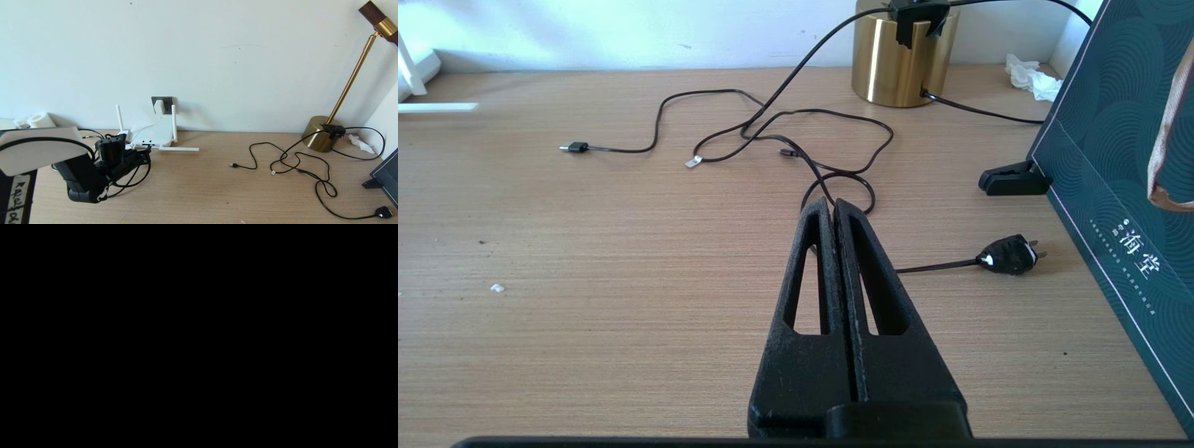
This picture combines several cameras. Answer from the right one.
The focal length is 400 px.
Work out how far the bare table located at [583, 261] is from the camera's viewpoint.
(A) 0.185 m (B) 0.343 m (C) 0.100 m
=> B
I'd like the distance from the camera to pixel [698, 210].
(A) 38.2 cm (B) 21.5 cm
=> A
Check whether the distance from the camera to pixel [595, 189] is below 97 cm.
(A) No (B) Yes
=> B
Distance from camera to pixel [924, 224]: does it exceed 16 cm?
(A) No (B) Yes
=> B
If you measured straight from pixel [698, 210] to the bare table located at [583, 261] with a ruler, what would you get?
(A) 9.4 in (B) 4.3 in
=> B
